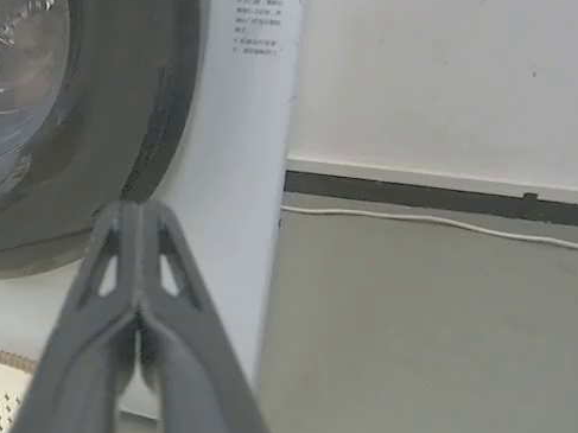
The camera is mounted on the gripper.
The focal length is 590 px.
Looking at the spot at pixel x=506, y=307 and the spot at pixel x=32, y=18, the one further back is the spot at pixel x=506, y=307.
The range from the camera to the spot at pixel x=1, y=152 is 45.4 centimetres.
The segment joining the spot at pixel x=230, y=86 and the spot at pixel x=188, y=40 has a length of 7.1 centimetres.
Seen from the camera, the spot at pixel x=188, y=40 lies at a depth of 33.9 centimetres.
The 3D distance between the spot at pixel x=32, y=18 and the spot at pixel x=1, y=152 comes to 11.7 centimetres.
